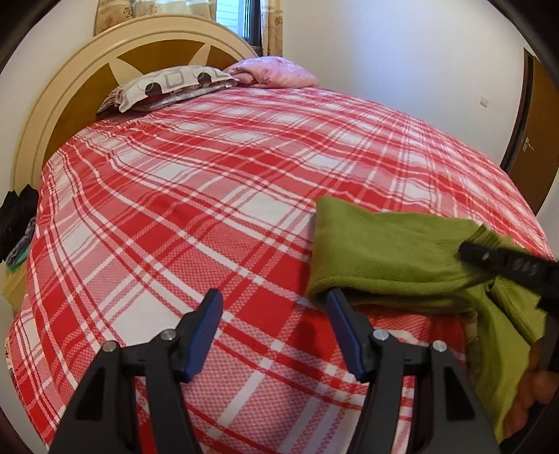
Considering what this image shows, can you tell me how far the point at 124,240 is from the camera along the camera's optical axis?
18.0cm

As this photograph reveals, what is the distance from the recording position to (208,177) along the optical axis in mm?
272

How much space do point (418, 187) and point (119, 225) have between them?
17.28 inches

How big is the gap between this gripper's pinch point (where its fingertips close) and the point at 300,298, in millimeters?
36

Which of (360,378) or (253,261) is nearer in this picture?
(360,378)

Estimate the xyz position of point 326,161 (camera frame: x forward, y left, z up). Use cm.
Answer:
(33.8, -9.0, 13.0)

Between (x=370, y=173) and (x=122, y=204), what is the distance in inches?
14.89

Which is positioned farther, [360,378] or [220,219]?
[220,219]

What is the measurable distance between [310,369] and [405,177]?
354 mm

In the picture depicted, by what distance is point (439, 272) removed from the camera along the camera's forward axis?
5.63 inches

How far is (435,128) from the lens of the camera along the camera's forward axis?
2.750 ft

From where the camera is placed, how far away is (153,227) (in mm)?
197

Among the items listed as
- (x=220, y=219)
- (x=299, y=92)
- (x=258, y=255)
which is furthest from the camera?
(x=299, y=92)

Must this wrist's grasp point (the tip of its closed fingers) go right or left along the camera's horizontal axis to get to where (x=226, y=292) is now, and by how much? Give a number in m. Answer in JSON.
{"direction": "left", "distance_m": 0.035}

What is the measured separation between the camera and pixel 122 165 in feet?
1.012

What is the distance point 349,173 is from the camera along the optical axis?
0.316 m

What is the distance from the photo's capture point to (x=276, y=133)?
0.411 metres

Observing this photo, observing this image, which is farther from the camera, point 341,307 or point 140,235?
point 140,235

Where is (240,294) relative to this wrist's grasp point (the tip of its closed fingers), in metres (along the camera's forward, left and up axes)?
(0.025, 0.025, -0.008)

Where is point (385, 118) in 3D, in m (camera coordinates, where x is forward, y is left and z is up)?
(0.686, -0.458, 0.491)

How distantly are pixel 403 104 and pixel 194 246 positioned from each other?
229.3cm

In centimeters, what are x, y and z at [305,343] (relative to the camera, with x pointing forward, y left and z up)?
(13.1, -2.2, -7.1)

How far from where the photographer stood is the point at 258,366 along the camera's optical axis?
0.385 ft

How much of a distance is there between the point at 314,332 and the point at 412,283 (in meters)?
0.084

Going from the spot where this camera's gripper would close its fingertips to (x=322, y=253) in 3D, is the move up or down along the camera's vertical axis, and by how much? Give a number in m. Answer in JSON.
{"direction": "up", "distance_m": 0.024}

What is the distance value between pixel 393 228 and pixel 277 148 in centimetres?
24.8

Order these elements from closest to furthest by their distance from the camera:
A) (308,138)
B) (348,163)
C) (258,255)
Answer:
(258,255), (348,163), (308,138)
